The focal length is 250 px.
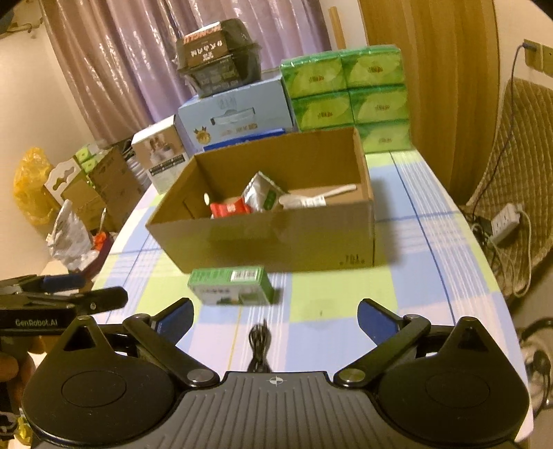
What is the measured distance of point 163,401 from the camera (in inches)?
1.76

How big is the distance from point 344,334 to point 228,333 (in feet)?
0.526

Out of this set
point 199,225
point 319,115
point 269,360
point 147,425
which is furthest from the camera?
point 319,115

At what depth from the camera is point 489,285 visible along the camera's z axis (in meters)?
0.273

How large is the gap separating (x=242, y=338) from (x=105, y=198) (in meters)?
1.218

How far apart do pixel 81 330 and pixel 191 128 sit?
643 millimetres

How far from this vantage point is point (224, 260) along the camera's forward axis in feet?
1.312

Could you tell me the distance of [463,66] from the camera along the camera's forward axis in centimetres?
51.9

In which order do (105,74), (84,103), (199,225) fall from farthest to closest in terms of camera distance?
(84,103)
(105,74)
(199,225)

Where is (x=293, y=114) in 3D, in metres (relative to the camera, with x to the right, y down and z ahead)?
(0.041, -0.292, 0.559)

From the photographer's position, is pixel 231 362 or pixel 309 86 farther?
pixel 309 86

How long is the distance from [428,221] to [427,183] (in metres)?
0.112

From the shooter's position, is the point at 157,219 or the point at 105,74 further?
the point at 105,74

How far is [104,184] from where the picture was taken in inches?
44.59

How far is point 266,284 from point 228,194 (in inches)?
11.51

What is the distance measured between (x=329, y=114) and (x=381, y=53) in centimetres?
18.9

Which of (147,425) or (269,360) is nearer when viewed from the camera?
(147,425)

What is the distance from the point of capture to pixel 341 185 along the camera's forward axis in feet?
1.672

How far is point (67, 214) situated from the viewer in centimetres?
98.1

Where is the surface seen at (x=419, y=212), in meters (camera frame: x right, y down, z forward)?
(0.255, -0.047, 0.410)

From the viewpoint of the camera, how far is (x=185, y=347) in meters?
0.344

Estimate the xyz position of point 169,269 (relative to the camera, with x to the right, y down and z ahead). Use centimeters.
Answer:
(-21.1, 6.0, 48.0)

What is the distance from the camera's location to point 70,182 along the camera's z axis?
1162mm
